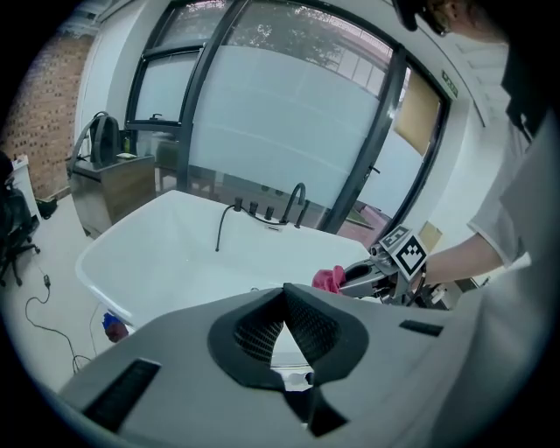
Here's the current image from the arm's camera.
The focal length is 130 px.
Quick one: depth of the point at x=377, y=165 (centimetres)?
113.7
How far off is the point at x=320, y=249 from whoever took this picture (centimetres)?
89.9
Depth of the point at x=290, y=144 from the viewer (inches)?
41.4
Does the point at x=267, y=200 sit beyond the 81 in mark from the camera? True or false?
false
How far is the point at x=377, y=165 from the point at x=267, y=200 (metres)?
1.206
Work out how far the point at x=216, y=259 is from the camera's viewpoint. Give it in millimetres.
863
